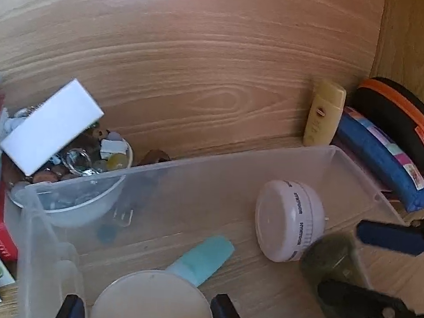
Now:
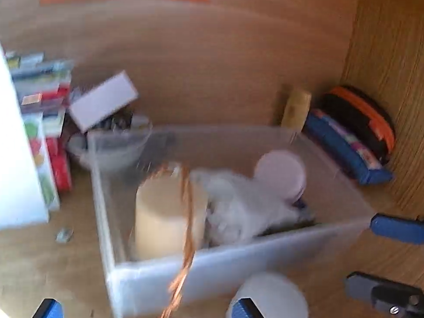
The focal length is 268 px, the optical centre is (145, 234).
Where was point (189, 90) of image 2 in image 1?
[185, 92]
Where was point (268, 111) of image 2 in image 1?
[292, 113]
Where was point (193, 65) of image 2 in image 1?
[189, 57]
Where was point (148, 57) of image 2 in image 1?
[122, 50]
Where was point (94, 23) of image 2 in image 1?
[36, 12]
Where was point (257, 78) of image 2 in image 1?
[276, 70]
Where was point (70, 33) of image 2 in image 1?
[6, 32]
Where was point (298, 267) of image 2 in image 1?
out of view
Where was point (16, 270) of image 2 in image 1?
out of view
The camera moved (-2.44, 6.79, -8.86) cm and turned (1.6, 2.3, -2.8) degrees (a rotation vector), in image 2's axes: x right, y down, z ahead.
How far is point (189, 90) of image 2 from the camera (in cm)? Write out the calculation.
In image 1: (185, 92)
Lens distortion: too large to triangulate
Estimated depth ≈ 33.1 cm
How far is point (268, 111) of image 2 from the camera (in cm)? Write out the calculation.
In image 1: (292, 113)
Lens distortion: too large to triangulate
Estimated depth ≈ 38.5 cm
